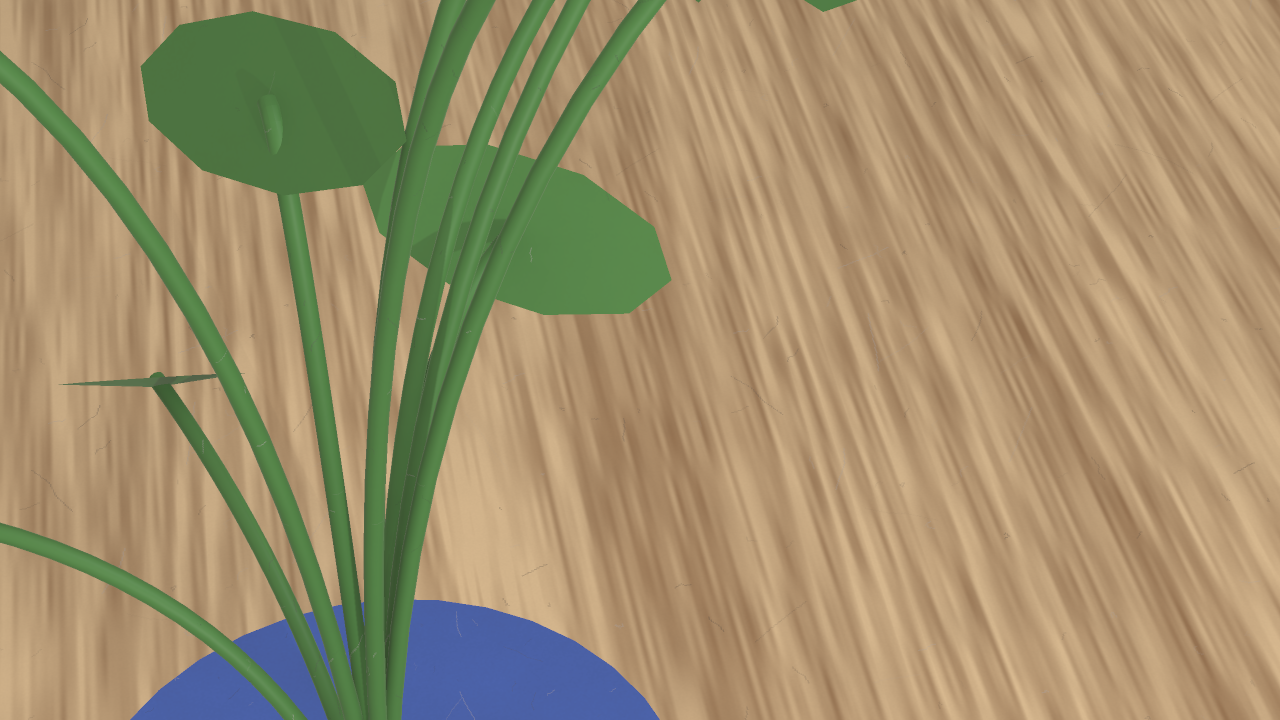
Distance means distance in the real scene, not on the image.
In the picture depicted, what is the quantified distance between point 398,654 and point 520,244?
0.293ft

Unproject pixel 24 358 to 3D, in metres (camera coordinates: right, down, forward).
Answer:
(-0.220, -0.001, 0.841)

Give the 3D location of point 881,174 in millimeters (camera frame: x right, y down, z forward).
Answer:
(94, -72, 917)

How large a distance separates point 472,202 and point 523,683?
0.135 m

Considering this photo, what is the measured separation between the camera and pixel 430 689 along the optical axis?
56.4 centimetres

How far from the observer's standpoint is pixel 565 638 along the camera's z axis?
0.575 meters

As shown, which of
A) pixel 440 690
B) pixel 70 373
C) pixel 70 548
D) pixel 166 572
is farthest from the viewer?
pixel 70 373

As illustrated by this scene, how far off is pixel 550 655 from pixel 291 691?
0.205 ft

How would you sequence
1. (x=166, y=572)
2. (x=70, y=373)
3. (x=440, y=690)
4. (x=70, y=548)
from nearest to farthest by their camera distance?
(x=70, y=548) → (x=440, y=690) → (x=166, y=572) → (x=70, y=373)

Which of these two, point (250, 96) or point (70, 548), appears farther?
point (70, 548)

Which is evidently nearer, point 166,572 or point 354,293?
point 166,572

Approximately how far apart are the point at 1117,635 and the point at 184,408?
33.1 centimetres

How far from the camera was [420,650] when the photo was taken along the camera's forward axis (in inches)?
22.55

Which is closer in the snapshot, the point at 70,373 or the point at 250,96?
the point at 250,96

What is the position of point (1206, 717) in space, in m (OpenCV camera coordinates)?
(0.173, 0.109, 0.718)

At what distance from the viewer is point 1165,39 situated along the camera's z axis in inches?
38.73

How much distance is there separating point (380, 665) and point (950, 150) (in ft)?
1.626

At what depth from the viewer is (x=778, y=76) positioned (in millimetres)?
966

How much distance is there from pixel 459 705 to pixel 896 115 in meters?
0.450

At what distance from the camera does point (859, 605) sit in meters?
0.753

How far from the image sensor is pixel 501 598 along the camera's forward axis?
0.756 m

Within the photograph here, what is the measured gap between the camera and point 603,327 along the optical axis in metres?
0.852

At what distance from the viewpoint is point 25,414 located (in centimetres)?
82.0
